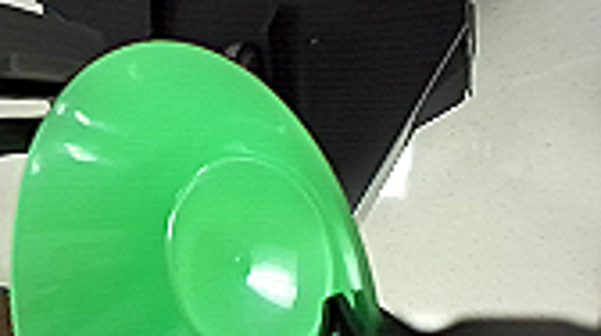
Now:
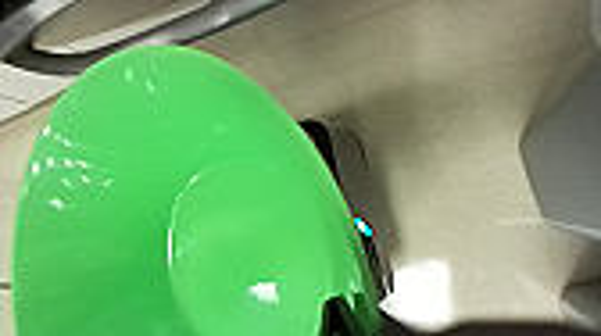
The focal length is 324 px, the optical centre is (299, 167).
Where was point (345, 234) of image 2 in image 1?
moved
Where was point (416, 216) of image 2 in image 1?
[491, 37]
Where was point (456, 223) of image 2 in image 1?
[537, 49]
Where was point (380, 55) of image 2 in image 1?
out of view
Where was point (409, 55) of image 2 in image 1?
out of view
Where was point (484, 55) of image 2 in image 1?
out of view
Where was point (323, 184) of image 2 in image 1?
moved
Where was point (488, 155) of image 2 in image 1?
out of view
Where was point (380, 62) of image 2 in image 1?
out of view
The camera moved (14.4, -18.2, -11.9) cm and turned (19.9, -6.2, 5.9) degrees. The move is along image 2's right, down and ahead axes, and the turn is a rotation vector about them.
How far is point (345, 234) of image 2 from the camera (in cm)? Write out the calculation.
Match in image 1: it moved, so can't triangulate
Estimated depth ~ 13.1 cm
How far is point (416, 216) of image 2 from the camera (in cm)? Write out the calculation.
Match in image 1: (491, 37)
Lens distortion: small
With the camera's turn undone = (491, 37) rotated by (-19.9, 6.2, -5.9) degrees = (514, 131)
Disparity in x = 514 - 416 = 98 px
Pixels from centre = 514 - 299 = 215 px
Depth = (focal length * move right - pixels from centre * move ahead) / disparity = (324 * 14.4 - 215 * (-11.9)) / 98 = (4665.6 - (-2558.5)) / 98 = 7224.1 / 98 = 73.7 cm
